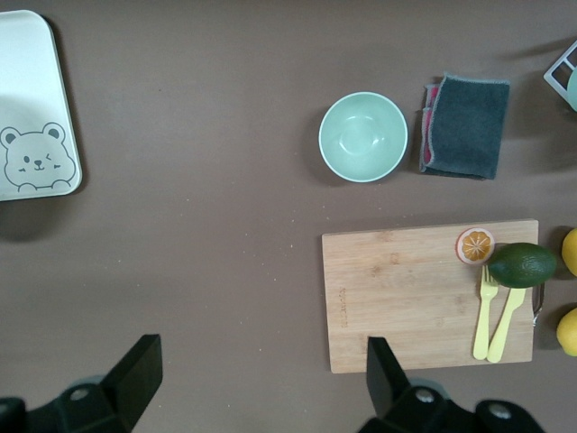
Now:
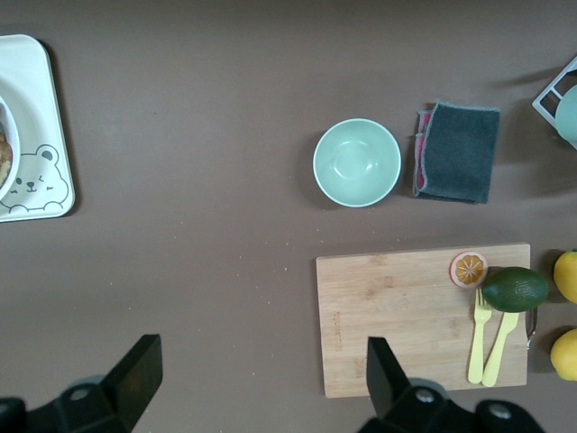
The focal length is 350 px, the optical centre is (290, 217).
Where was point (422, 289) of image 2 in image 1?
[428, 265]
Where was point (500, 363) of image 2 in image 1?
[506, 340]
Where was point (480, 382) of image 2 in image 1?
[486, 359]
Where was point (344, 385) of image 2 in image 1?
[350, 361]
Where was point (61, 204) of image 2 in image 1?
[69, 182]
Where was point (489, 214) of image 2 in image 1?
[497, 190]
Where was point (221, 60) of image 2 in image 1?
[225, 35]
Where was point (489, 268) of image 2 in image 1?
[496, 244]
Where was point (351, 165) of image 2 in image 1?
[357, 140]
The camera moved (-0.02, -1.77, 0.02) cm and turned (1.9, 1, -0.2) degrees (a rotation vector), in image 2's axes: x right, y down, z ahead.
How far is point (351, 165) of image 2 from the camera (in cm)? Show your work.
Match in image 1: (357, 140)
Lens distortion: small
With the camera's turn undone = (357, 140) rotated by (-1.9, -1, 0.2) degrees = (351, 153)
Parallax in y = 153 - 165 = -12 px
Pixels from centre = 153 - 217 = -64 px
Depth = (focal length * move down - pixels from centre * move ahead) / parallax = (350 * (-1.77) - (-64) * 0.02) / (-12) = (-619.5 - (-1.28)) / (-12) = -618.22 / (-12) = 51.5 cm
